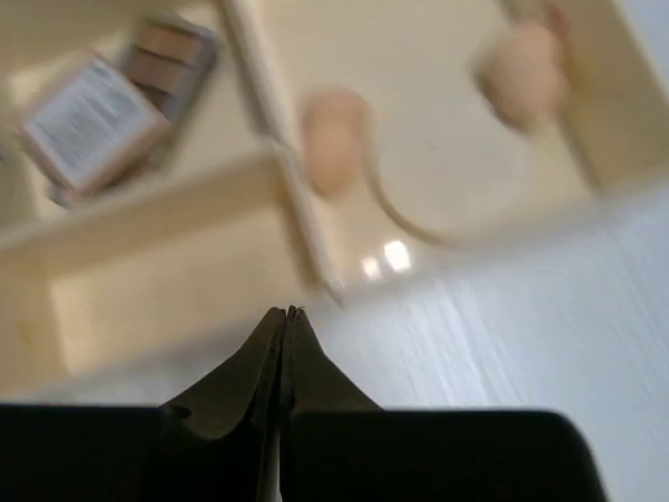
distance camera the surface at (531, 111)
11.0 in
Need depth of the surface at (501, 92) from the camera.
11.3 in
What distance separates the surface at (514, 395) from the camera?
10.6 in
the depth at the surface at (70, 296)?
11.3 in
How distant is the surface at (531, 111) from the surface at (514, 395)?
6.0 in
